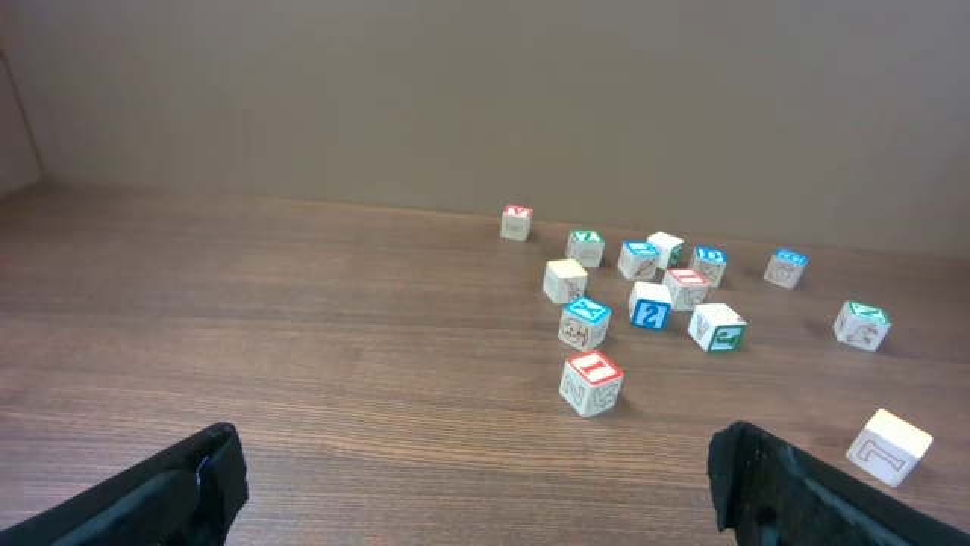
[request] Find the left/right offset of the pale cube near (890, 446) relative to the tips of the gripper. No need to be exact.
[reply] Right 256 millimeters
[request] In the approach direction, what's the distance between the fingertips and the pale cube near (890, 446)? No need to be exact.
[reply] ~158 millimeters
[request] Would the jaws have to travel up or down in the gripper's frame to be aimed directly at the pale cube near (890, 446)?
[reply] Down
